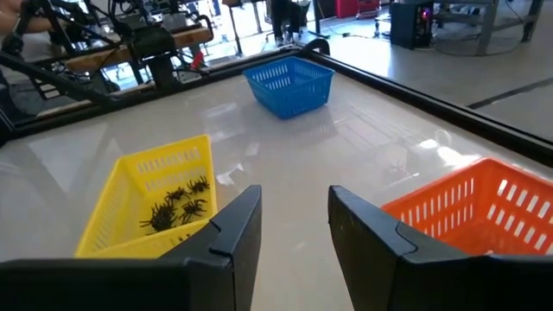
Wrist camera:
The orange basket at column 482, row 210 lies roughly 20.9 cm from the fingertips.
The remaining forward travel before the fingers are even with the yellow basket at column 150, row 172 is 21.6 cm.
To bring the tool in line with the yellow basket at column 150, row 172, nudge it left.
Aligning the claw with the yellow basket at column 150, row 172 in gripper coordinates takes 16.3 cm to the left and 8.6 cm down.
